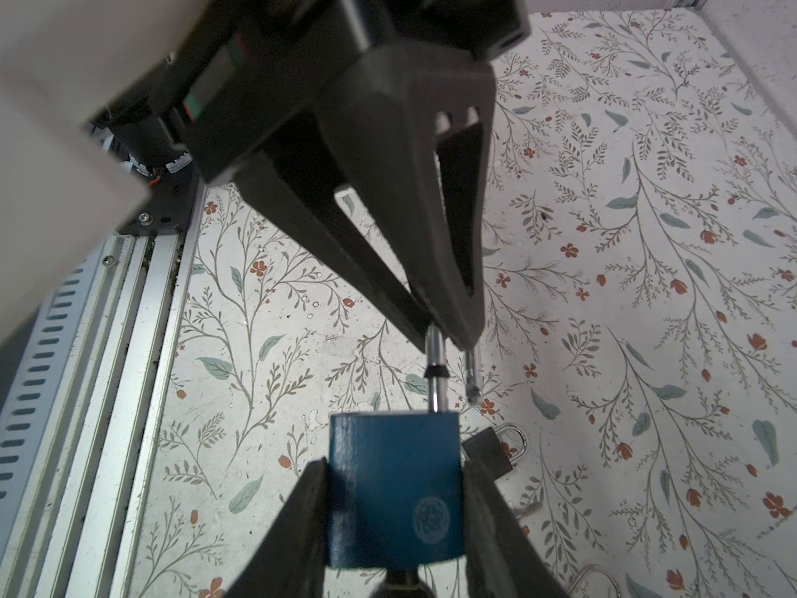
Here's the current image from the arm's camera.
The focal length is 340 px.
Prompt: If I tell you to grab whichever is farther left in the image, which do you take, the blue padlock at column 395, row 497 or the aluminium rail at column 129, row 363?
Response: the aluminium rail

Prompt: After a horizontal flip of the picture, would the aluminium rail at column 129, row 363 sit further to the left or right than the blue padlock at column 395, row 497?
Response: right

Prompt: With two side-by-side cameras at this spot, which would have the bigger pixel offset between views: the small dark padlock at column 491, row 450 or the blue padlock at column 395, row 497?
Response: the blue padlock

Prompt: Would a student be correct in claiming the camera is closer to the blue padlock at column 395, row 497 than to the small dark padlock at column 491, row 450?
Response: yes

